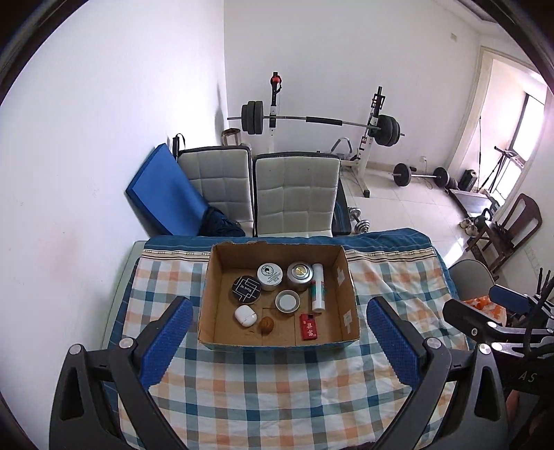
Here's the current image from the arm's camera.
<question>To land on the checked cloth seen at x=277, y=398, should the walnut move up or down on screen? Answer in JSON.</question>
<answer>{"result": "down"}</answer>
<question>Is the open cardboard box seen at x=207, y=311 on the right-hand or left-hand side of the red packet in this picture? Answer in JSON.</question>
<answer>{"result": "left"}</answer>
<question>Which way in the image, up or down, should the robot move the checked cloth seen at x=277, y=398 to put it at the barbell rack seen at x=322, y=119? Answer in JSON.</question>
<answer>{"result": "up"}</answer>
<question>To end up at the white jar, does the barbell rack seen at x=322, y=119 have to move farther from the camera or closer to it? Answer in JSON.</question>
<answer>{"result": "closer"}</answer>
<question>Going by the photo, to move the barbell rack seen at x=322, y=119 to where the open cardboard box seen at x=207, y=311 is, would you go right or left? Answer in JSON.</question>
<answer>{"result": "left"}</answer>
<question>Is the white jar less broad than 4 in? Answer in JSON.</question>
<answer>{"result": true}</answer>
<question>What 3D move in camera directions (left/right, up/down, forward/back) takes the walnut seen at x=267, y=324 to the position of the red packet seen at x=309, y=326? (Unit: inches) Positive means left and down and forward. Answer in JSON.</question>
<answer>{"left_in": -4.1, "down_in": 0.4, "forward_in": 0.3}</answer>
